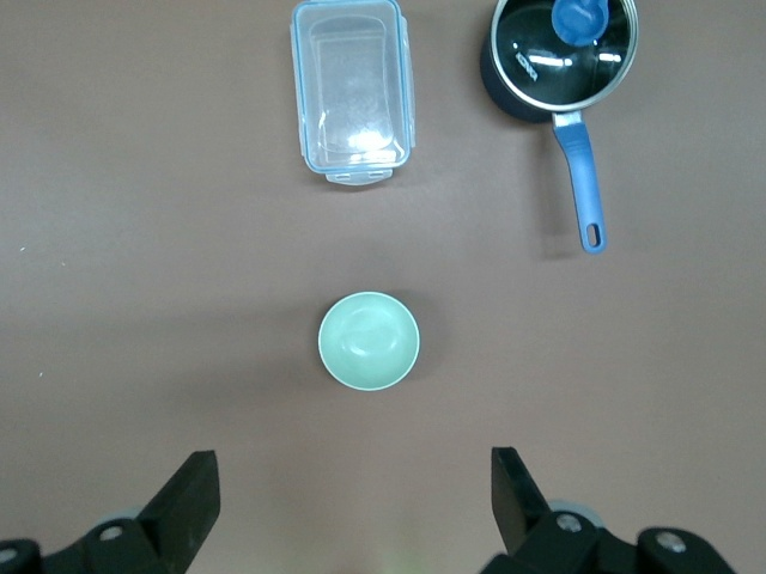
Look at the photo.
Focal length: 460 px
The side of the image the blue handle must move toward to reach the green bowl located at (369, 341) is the left.
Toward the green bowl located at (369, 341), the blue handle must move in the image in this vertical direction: down.
